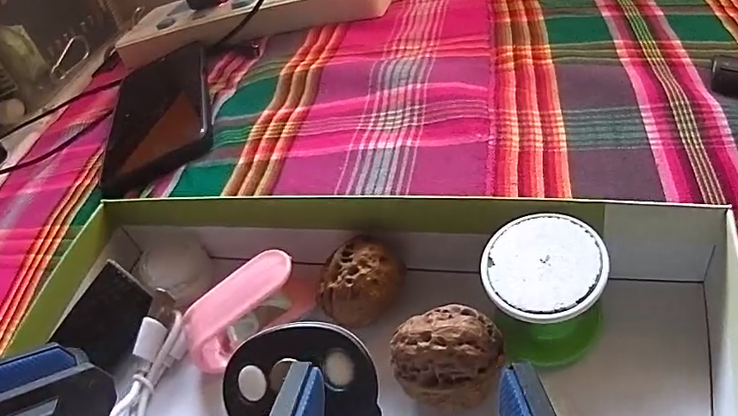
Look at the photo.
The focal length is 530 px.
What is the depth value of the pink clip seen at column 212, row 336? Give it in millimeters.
159 millimeters
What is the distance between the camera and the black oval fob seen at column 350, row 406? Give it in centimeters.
14.0 centimeters
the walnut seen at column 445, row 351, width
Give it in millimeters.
30 millimeters
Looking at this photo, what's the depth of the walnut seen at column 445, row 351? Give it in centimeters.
13.1 centimeters
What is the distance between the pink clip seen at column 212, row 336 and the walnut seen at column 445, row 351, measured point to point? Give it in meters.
0.077 meters
